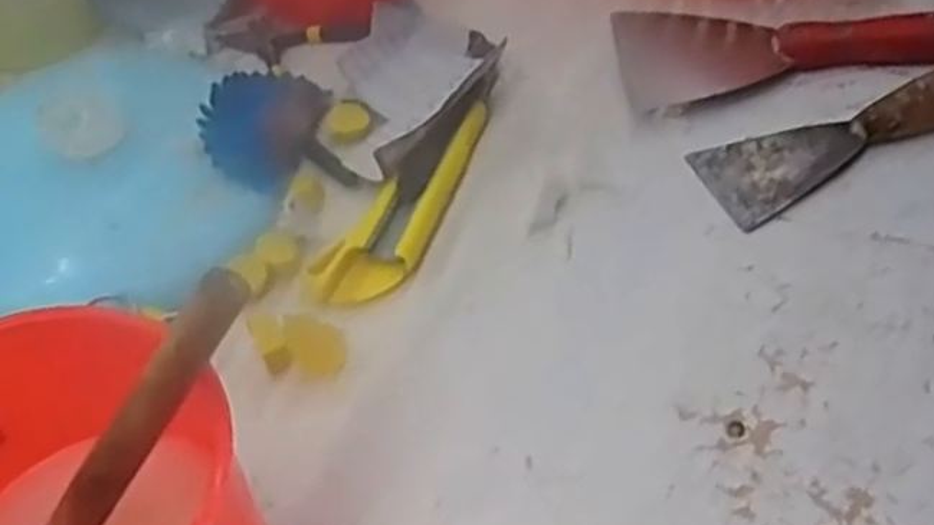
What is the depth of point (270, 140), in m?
0.490
